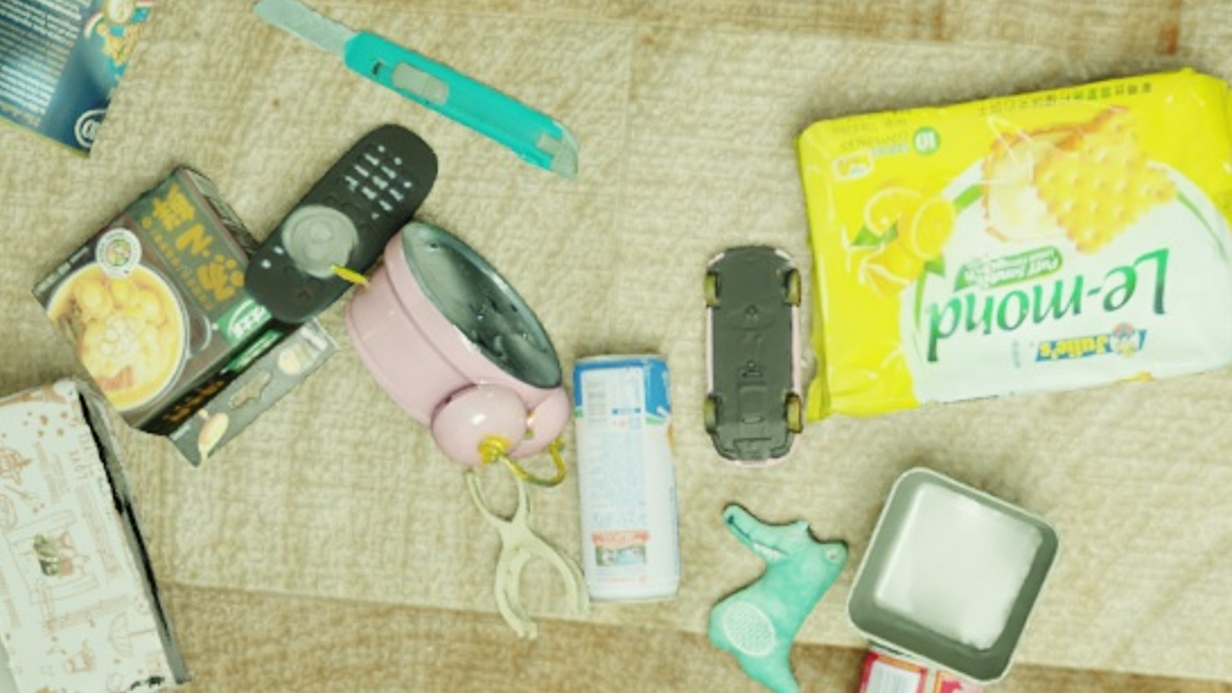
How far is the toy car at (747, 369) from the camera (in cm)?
113.1
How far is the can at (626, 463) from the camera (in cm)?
113.2
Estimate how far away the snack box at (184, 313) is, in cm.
116.0
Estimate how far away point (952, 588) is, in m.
1.041
